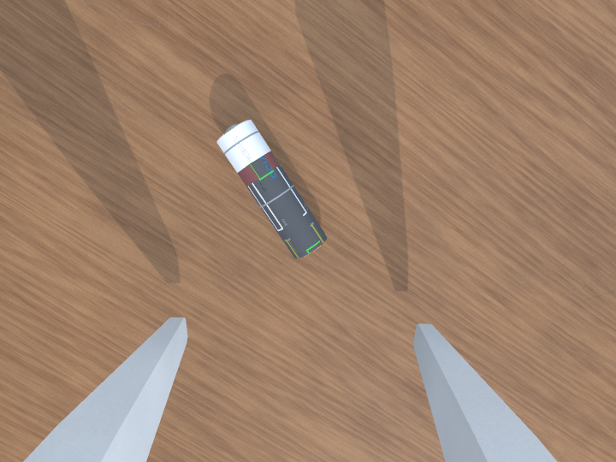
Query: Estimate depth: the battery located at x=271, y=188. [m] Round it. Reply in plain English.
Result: The range from the camera to the battery located at x=271, y=188 is 0.14m.
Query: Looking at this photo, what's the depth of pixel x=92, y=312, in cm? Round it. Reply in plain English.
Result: Looking through the camera, pixel x=92, y=312 is about 16cm away.
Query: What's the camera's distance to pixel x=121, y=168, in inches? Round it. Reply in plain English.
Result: In camera coordinates, pixel x=121, y=168 has a depth of 6in.
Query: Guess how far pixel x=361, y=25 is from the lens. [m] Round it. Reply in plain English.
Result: From the lens, pixel x=361, y=25 is about 0.14m away.
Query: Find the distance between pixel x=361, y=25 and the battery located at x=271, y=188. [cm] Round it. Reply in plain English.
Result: A string stretched from pixel x=361, y=25 to the battery located at x=271, y=188 would measure 6cm.
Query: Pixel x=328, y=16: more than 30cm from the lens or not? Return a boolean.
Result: False
